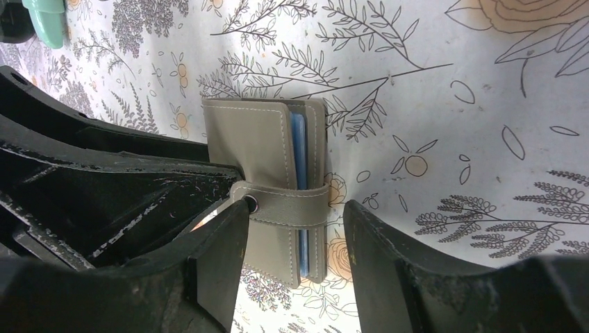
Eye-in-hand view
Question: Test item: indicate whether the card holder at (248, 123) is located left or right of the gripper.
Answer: left

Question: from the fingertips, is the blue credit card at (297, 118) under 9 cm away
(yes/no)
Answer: yes

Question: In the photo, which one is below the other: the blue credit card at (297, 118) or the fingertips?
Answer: the fingertips

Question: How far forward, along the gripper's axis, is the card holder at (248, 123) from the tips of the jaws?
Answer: 3.4 cm

